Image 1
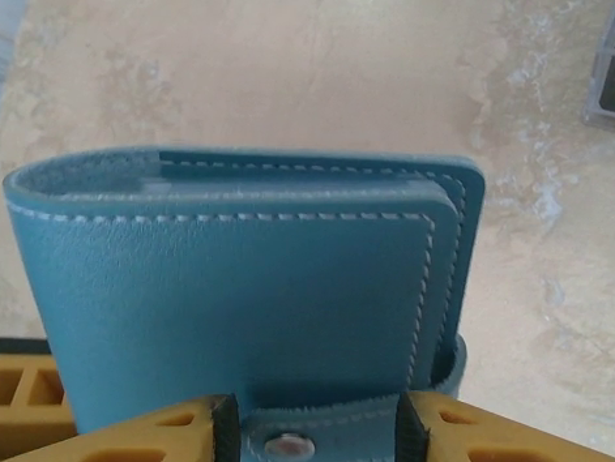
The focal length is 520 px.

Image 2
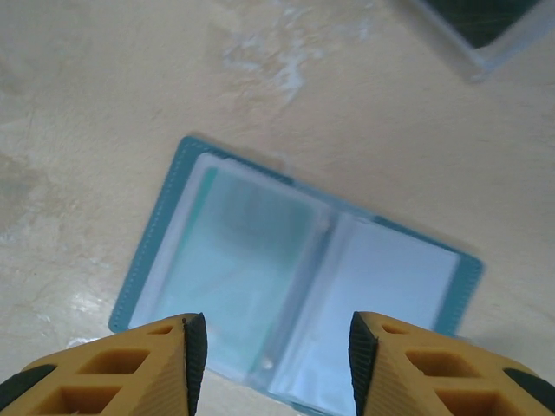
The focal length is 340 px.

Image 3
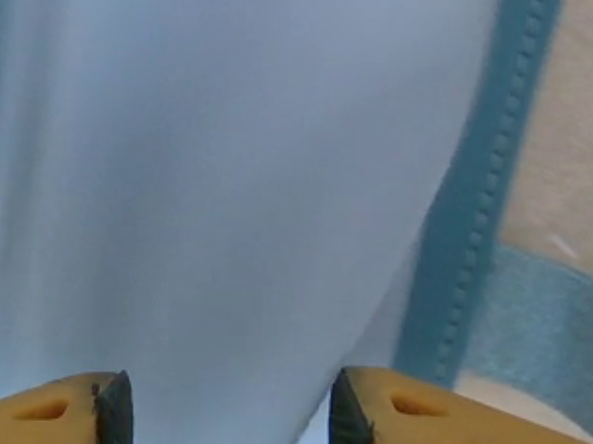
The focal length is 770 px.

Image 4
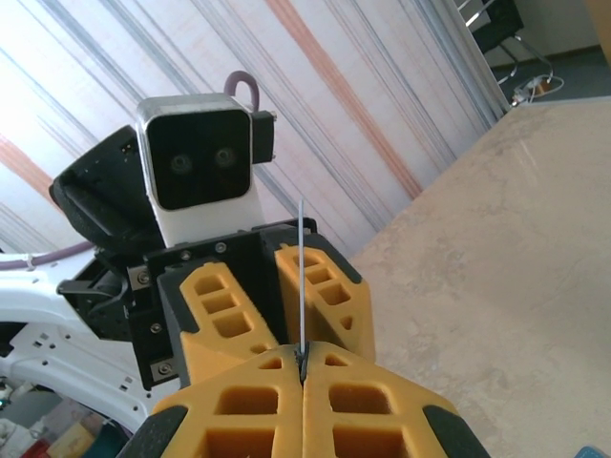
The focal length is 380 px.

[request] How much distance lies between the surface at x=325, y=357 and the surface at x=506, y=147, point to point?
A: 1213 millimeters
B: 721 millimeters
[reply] B
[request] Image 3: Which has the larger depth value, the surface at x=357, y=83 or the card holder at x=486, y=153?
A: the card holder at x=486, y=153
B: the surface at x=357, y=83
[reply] A
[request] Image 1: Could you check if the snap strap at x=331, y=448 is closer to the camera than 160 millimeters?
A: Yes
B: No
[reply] A
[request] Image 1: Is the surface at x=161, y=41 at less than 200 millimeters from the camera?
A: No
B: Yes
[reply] A
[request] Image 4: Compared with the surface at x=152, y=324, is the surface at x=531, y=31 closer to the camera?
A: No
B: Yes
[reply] A
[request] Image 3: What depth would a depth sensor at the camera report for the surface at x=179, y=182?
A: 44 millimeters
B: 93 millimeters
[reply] B
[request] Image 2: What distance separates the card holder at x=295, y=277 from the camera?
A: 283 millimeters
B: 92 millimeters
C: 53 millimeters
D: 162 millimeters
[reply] D
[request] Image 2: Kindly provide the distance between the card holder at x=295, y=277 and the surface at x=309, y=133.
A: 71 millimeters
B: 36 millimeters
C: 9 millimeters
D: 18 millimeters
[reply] A
